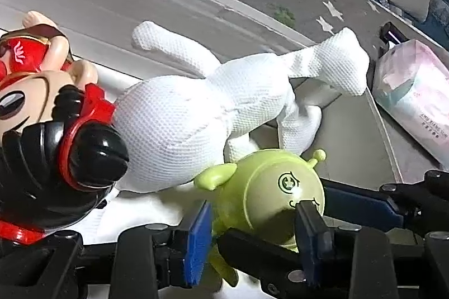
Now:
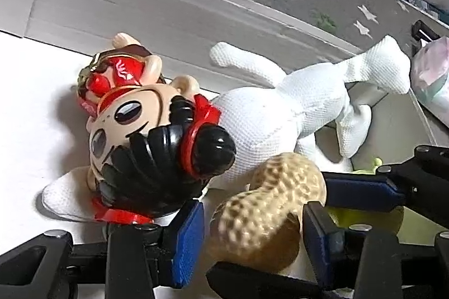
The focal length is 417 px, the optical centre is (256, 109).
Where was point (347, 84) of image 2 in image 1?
[293, 80]
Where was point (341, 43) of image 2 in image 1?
[290, 32]
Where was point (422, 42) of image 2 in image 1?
[390, 44]
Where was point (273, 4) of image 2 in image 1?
out of view
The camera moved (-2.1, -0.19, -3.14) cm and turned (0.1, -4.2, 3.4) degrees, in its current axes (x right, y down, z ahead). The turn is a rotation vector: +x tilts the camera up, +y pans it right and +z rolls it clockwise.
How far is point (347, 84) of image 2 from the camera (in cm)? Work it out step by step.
Same point in image 1: (293, 80)
Lens distortion: small
With the camera's turn undone = (293, 80) rotated by (-0.1, 4.2, -3.4) degrees = (322, 77)
Parallax in x = 322 - 347 = -25 px
Pixels from centre = 322 - 256 = 66 px
Depth = (focal length · move right - pixels from centre · move ahead) / parallax = (417 · (-2.1) - 66 · (-3.14)) / (-25) = (-875.7 - (-207.24)) / (-25) = -668.46 / (-25) = 26.7 cm
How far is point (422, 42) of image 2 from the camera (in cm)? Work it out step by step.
Same point in image 1: (390, 44)
Lens distortion: too large to triangulate
Depth by eye ≈ 49.4 cm
